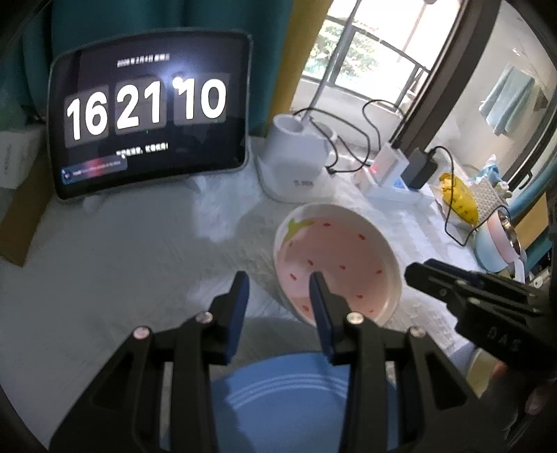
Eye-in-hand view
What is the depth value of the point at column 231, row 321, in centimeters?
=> around 8cm
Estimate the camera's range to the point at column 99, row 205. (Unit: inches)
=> around 7in
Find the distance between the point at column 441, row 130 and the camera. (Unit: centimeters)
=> around 167cm
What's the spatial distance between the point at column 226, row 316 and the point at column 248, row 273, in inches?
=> around 5in
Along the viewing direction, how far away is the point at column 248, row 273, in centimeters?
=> around 20cm
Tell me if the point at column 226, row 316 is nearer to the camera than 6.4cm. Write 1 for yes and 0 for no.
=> 0
